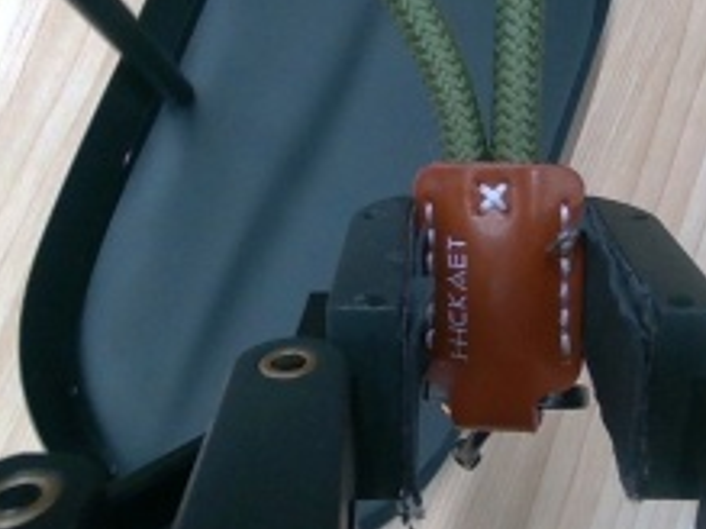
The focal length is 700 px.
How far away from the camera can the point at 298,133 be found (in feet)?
0.91

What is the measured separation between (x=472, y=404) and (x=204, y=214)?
197 mm

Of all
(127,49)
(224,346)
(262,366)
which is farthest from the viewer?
(224,346)

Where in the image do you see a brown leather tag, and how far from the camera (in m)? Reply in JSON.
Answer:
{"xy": [498, 288], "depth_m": 0.097}

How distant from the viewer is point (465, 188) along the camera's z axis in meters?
0.10

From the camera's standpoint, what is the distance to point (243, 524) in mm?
58

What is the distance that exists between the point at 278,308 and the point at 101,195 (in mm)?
76

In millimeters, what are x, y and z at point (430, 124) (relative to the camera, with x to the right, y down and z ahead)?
(31, -54, 271)

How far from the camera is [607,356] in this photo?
8.8 cm

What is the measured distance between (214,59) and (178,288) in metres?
0.09

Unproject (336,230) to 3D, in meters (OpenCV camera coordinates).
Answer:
(-0.005, -0.013, 0.271)

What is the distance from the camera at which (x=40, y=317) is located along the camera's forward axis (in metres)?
0.25

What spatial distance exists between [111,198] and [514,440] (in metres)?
0.17

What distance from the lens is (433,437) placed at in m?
0.25

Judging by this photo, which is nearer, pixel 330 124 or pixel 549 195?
pixel 549 195

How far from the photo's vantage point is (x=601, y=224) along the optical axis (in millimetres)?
97

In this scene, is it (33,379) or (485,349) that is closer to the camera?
(485,349)

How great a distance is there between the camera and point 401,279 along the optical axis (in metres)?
0.09
